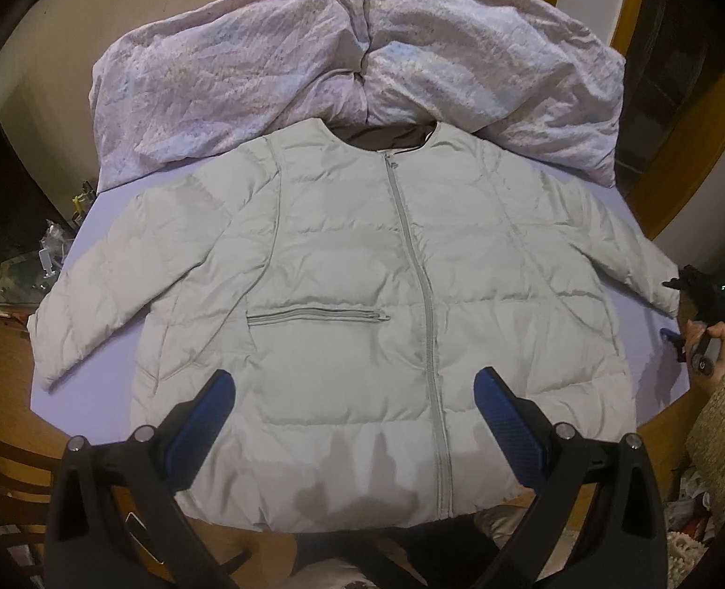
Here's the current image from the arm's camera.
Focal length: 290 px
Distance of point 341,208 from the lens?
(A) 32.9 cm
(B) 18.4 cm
(A) 32.9 cm
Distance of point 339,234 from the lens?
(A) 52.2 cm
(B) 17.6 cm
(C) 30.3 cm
(C) 30.3 cm
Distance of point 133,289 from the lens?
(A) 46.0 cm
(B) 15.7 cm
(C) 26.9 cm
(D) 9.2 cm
(C) 26.9 cm
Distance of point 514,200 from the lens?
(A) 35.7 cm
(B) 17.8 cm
(A) 35.7 cm
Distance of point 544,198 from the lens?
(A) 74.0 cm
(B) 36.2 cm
(B) 36.2 cm
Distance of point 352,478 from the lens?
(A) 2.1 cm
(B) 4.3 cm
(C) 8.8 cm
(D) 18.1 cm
(D) 18.1 cm
